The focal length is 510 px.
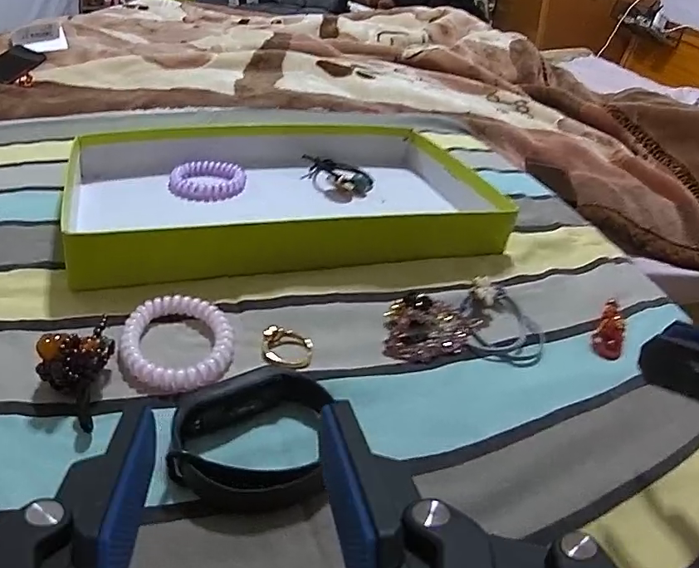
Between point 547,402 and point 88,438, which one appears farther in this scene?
point 547,402

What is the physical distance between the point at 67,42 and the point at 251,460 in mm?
1046

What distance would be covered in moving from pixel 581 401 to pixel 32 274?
29.4cm

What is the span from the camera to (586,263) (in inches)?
14.13

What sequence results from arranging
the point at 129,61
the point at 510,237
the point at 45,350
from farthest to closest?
the point at 129,61 → the point at 510,237 → the point at 45,350

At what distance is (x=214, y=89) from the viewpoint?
0.773 meters

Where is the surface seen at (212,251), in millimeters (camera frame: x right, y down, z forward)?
(-68, -16, 249)

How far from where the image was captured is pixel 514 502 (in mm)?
180

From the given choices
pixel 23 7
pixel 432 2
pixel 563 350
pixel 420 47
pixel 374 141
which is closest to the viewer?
pixel 563 350

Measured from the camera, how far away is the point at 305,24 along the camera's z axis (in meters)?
1.293

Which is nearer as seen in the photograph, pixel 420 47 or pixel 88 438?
pixel 88 438

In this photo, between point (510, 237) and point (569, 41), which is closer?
point (510, 237)

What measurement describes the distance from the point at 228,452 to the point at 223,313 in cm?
8.0

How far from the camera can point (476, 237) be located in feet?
1.054

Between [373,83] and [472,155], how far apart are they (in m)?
0.471

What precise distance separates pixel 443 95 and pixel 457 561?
3.114 ft

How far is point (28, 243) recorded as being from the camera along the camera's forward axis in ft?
0.837

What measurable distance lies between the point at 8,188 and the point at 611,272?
17.78 inches

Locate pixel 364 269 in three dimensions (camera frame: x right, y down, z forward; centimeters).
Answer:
(0.8, -0.8, 29.3)

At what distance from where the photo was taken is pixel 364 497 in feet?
0.277

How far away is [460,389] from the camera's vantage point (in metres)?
0.229

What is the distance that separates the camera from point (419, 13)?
146.2 cm

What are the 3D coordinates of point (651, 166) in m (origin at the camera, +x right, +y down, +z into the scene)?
(0.595, -0.216, 0.843)
